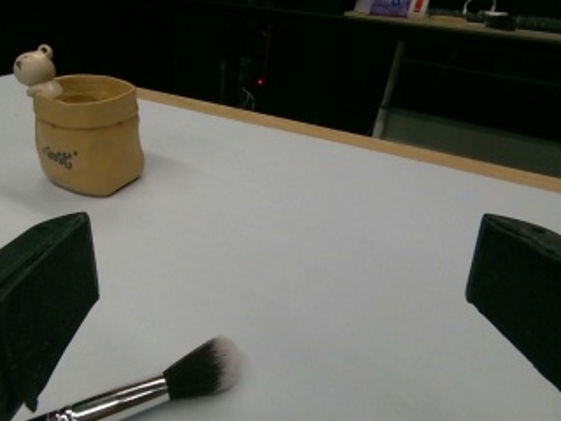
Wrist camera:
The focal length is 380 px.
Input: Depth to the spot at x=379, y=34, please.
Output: 103.1 centimeters
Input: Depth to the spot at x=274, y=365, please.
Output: 18.3 centimeters
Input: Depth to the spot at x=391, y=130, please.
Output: 170.4 centimeters
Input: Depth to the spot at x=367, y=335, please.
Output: 20.5 centimeters
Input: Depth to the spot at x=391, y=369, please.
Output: 19.0 centimeters
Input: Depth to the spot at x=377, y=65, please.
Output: 164.3 centimeters
